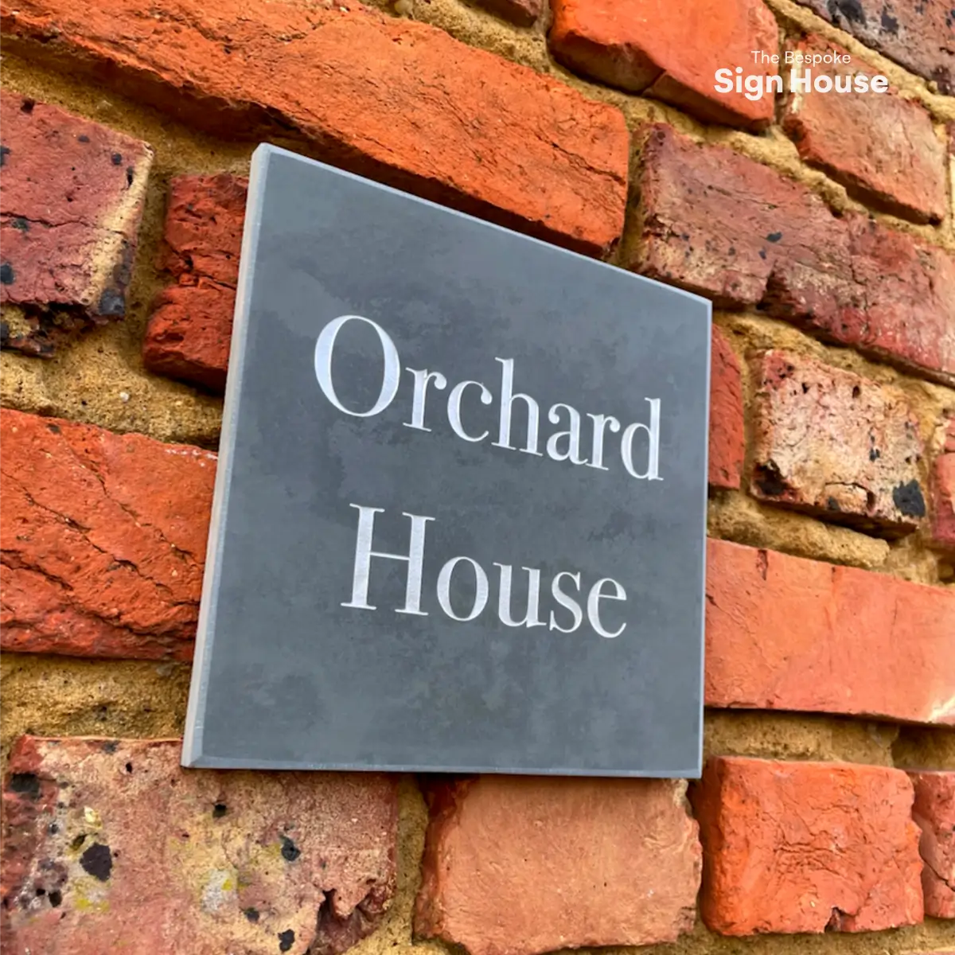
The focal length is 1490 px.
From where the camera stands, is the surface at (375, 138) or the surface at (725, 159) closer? the surface at (375, 138)
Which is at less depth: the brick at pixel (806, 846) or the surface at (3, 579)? the surface at (3, 579)
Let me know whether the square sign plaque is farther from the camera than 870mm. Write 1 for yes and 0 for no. 0
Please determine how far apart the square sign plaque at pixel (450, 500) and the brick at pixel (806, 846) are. ~181mm
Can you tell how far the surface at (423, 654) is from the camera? ~438mm
